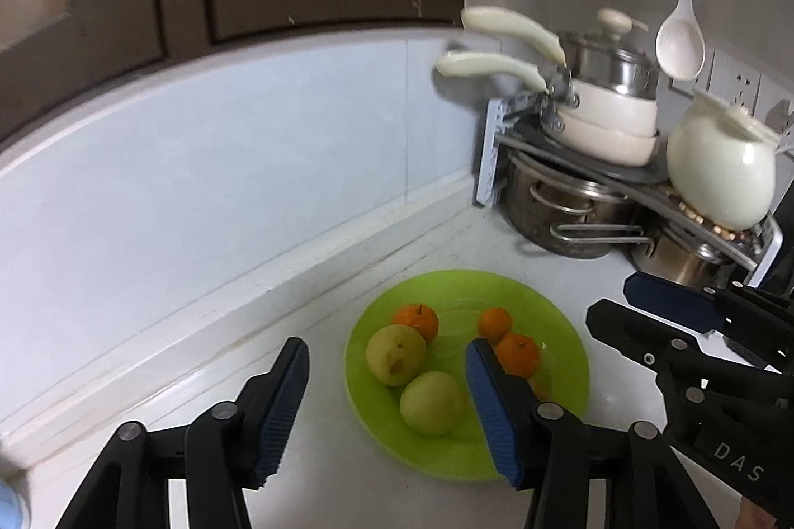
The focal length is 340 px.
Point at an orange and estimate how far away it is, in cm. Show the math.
Position in the image: (420, 317)
Edge pixels: (399, 309), (438, 330)
Apparent span = √((438 − 399)² + (330 − 309)²) = 44 px
Real span ≈ 3.9 cm
Depth = focal length × real span ÷ apparent span = 340 × 3.9 ÷ 44 = 30.1 cm
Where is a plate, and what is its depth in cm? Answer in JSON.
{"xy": [457, 295], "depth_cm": 35.3}
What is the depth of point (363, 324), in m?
0.316
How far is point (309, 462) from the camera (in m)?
0.231
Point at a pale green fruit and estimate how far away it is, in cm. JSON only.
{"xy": [433, 401], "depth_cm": 22.8}
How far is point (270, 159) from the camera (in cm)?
26.9
